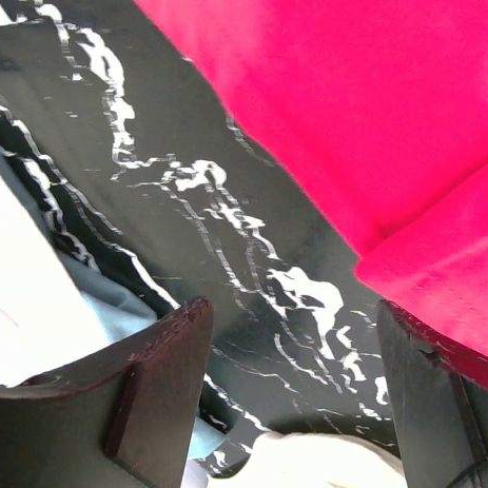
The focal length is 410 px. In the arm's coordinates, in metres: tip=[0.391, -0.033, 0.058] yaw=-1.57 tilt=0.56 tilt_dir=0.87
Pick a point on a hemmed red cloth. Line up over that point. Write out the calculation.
Hemmed red cloth: at (459, 134)
Going straight down, the gripper lands at: (340, 254)
Error right in the picture: about 0.041 m
Error up in the picture: about 0.060 m
Picture right, in the arm's axes = (cos(yaw), sin(yaw)) = (cos(-1.57), sin(-1.57)) = (0.001, -1.000)
Picture up, in the arm's axes = (-sin(yaw), cos(yaw)) = (1.000, 0.001)
Move = error right * picture right + error up * picture up = 0.041 * (0.001, -1.000) + 0.060 * (1.000, 0.001) = (0.060, -0.041) m
Target = tip + move = (0.391, -0.033) + (0.060, -0.041) = (0.451, -0.074) m
Distance to move = sqrt(0.060^2 + (-0.041)^2) = 0.073 m
Lined up before moving (within 0.02 m)? 0.073 >= 0.02, so no
